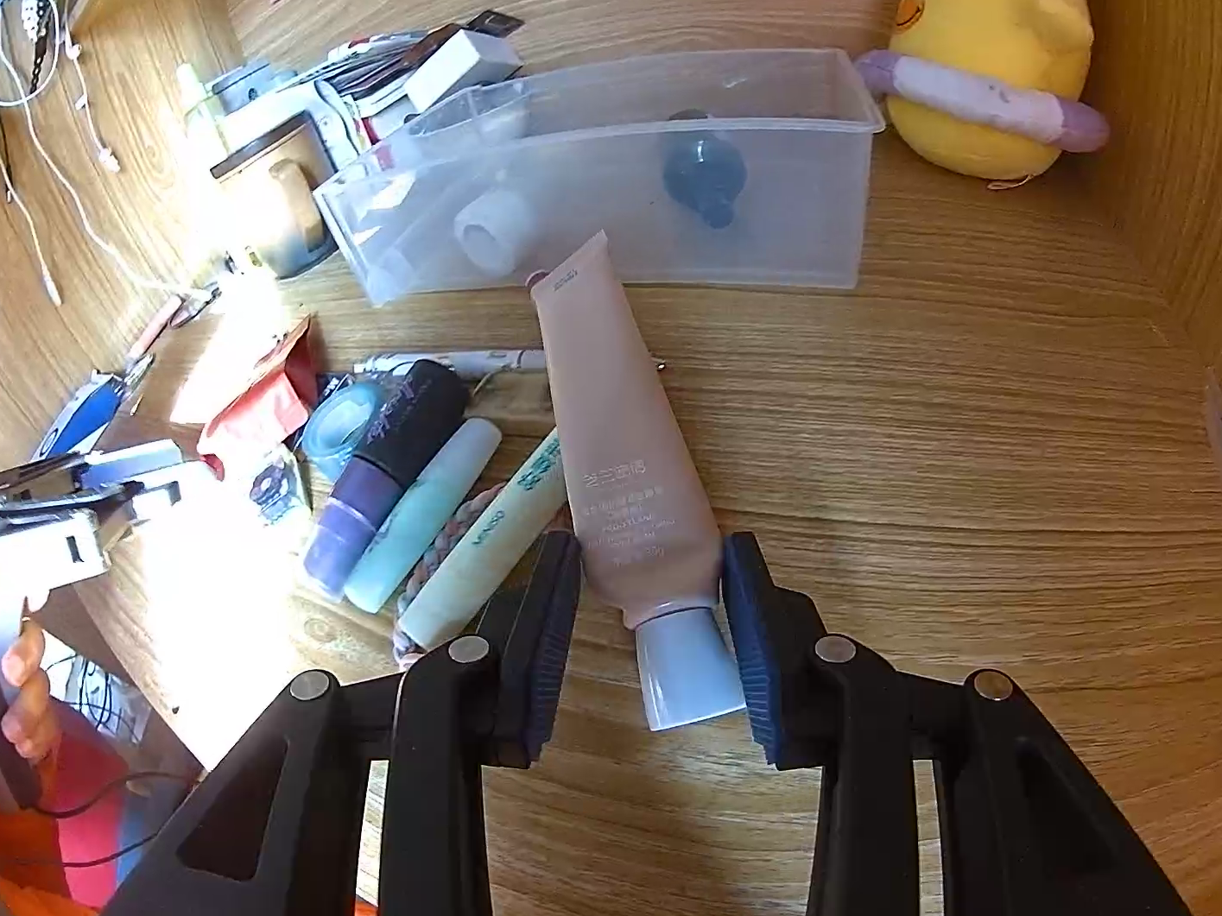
- If you subtract the horizontal image position of the pink tube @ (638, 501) from that of the yellow bunny-eared plush chick, measured from the left edge, is the result positive?
= yes
- If you walked around to the far side and faced the camera, would the yellow bunny-eared plush chick be on your left or right relative to the pink tube?
= left
- To drag a selection box from the center of the pink tube to the center of the yellow bunny-eared plush chick in top-origin pixel coordinates, would the y displacement be negative or positive?
= negative
- Which side of the photo, top or bottom, should a crop start from so that the pink tube disappears before the yellow bunny-eared plush chick?
= bottom
